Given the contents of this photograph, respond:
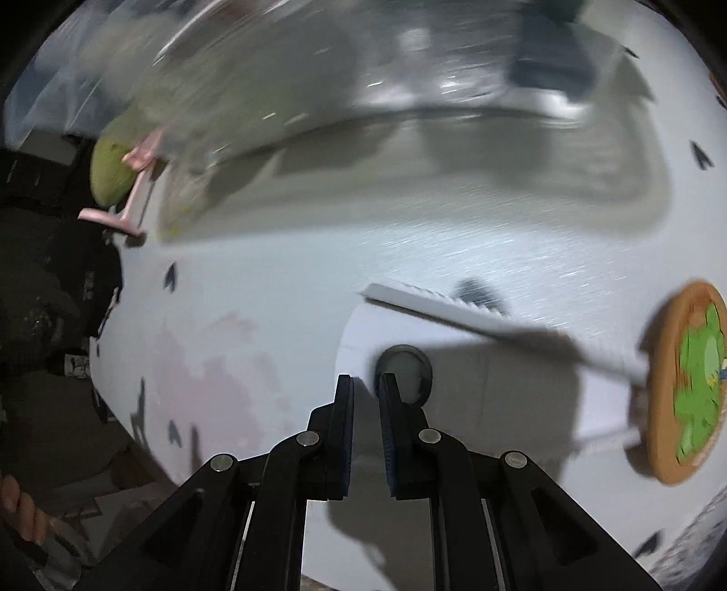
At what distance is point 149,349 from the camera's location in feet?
0.814

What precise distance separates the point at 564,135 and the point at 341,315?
0.166m

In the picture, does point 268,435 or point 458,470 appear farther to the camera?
point 268,435

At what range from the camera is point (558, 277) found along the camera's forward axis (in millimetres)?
107

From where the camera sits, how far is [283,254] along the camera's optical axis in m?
0.169

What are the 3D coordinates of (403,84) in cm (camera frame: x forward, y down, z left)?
(12.9, -14.0, -2.3)

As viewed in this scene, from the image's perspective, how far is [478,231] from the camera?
123 mm

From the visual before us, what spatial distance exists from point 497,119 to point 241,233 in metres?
0.190

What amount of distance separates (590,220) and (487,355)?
8.7 cm

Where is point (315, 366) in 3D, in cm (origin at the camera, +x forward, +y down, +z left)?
(15.4, 3.0, 2.9)

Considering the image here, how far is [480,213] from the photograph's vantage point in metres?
0.124

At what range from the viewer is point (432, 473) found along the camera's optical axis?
2.66 inches

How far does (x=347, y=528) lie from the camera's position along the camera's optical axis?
0.139m

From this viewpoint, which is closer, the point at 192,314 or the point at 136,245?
the point at 192,314

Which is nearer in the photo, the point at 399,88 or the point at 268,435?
the point at 399,88

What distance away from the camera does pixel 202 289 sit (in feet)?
0.670

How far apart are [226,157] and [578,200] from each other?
27.9 centimetres
